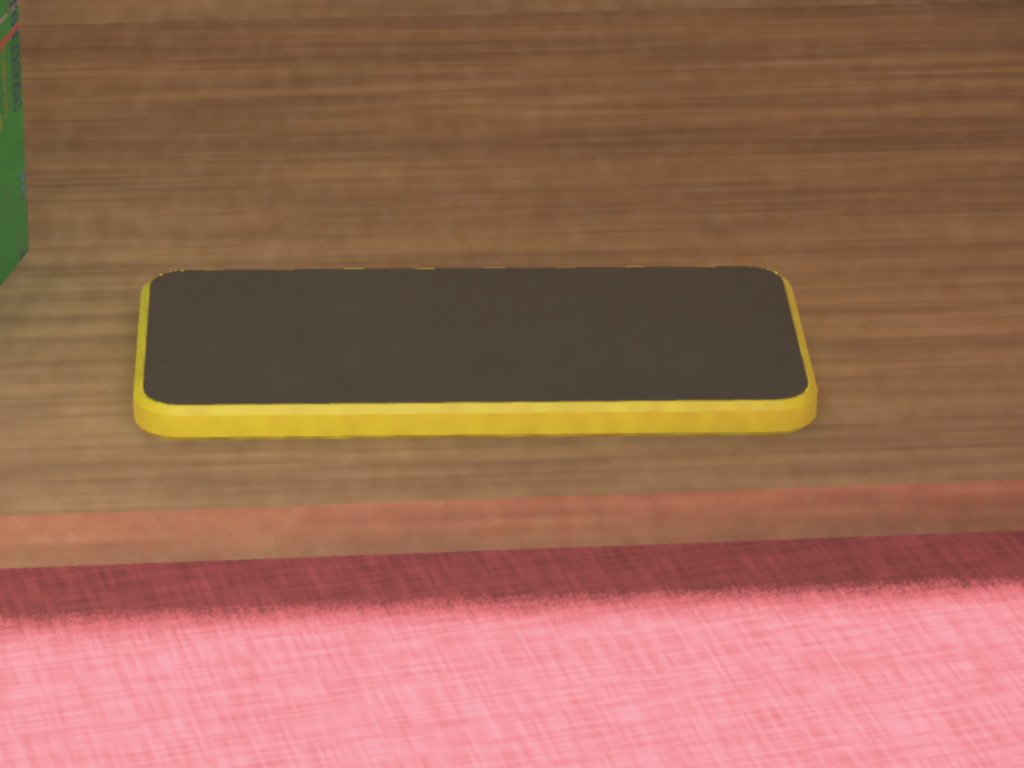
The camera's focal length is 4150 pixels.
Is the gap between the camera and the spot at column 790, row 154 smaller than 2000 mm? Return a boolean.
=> True
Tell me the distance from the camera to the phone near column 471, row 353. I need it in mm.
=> 888
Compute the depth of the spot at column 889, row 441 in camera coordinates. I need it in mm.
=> 872
